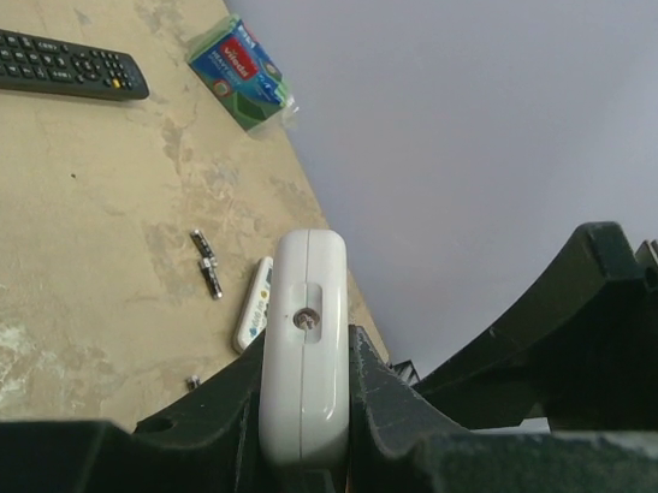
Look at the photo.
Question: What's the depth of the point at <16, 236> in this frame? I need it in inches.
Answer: Its depth is about 13.0 in.

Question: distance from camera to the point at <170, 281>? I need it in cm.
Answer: It's 43.4 cm away.

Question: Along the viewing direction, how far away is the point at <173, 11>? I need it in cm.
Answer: The depth is 63.8 cm.

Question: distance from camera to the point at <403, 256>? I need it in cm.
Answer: 78.3 cm from the camera.

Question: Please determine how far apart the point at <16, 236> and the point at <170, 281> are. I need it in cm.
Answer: It's about 13.2 cm.

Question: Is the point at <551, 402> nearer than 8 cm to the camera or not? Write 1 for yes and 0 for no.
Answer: 0

